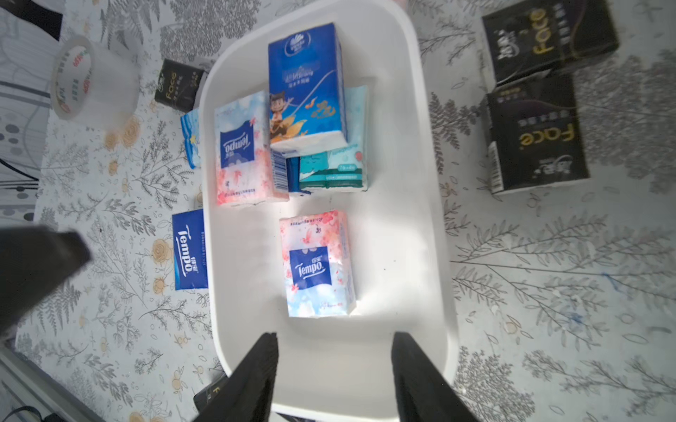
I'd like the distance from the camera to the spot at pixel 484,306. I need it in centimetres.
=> 17.1 cm.
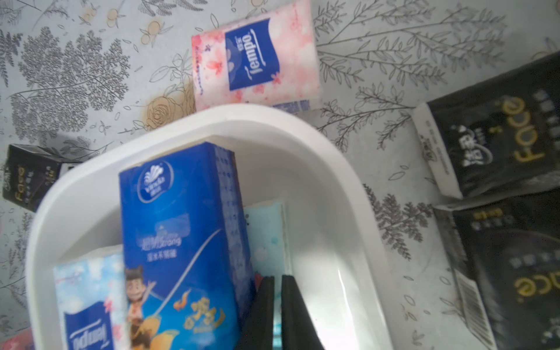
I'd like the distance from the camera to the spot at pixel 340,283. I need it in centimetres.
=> 12.2 cm.
